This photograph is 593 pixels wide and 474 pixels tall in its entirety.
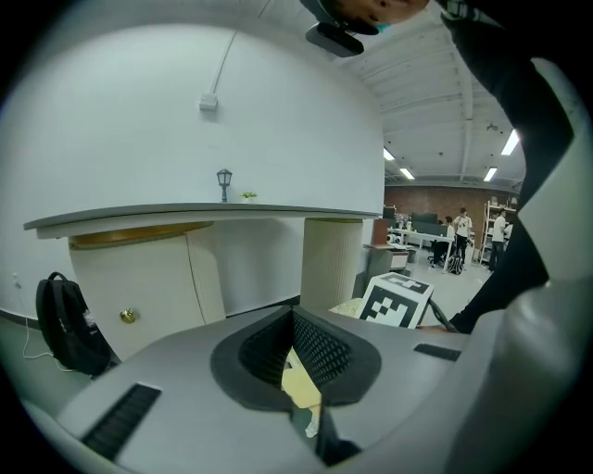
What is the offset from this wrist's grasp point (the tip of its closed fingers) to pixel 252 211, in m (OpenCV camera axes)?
(-0.081, -0.099, 0.125)

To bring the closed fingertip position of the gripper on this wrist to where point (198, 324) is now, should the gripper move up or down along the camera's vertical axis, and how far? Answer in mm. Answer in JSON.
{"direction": "down", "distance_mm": 142}

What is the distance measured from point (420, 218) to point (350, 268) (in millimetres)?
3114

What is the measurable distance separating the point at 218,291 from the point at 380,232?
1717 millimetres

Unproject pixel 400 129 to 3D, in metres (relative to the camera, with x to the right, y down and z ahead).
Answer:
(1.946, -1.998, 1.807)

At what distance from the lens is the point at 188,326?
0.733 ft

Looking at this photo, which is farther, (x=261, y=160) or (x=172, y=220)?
(x=261, y=160)

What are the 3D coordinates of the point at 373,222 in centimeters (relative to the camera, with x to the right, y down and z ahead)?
(92.1, -17.5, 149.5)

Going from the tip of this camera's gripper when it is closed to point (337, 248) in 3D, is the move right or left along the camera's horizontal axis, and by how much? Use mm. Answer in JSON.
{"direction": "right", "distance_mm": 166}

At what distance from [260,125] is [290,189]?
16.45 inches

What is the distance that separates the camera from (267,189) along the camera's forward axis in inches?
29.96

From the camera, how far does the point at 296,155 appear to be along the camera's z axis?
816 mm

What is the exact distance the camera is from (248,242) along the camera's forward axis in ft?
2.516

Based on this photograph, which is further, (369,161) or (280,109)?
(369,161)

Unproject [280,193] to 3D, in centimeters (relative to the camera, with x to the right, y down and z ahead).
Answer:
(-8.5, -26.1, 80.9)

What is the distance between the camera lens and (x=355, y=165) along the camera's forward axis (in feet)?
3.700

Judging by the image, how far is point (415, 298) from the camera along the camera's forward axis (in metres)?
0.101

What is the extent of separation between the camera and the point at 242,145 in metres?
0.637

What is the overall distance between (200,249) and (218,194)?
18.47 inches

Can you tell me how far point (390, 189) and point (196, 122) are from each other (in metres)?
5.851

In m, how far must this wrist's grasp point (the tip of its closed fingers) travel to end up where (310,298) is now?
0.598

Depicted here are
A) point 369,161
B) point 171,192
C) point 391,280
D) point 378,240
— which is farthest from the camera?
point 378,240

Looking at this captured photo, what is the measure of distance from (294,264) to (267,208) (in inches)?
29.64

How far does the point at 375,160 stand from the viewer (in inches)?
51.45

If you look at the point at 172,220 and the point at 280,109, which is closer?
the point at 172,220

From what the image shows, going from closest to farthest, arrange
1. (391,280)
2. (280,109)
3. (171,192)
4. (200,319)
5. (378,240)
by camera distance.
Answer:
(391,280), (200,319), (171,192), (280,109), (378,240)

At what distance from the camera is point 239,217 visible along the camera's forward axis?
0.225m
